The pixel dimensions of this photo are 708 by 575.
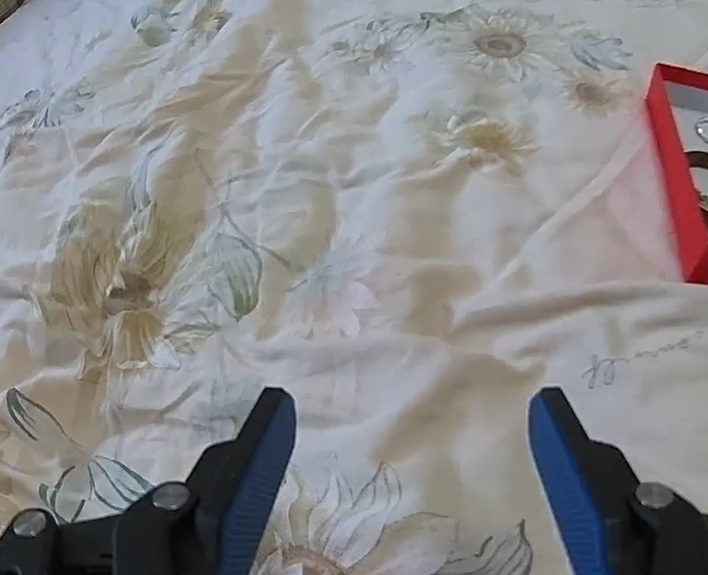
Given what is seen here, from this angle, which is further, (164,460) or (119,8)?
(119,8)

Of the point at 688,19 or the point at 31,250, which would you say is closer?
the point at 31,250

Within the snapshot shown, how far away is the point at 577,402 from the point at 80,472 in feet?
0.81

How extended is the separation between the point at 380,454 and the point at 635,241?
20.2cm

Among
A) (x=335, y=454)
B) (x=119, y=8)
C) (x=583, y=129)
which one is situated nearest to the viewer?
(x=335, y=454)

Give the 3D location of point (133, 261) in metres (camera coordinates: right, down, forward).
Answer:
(-0.146, -0.016, 0.312)

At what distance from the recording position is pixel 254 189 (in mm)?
347

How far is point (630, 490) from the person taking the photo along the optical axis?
73mm

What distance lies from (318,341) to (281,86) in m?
0.26

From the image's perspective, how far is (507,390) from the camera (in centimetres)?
22.9

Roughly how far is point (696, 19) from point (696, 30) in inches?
1.70

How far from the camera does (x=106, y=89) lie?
46.0cm

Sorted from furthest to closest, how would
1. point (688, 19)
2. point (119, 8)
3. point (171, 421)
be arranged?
point (119, 8)
point (688, 19)
point (171, 421)

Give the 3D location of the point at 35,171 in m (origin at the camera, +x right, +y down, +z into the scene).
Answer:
(-0.288, -0.098, 0.381)

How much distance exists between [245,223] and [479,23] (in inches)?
12.89

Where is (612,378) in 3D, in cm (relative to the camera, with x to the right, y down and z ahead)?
(12.5, 4.6, 22.2)

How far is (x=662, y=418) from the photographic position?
20.2cm

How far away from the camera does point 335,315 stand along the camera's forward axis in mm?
270

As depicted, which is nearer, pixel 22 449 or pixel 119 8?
pixel 22 449

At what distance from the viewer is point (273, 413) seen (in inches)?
4.29

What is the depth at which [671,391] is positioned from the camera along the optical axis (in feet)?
0.68

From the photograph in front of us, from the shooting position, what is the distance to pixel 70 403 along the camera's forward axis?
0.802ft

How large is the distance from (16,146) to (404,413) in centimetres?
44.2
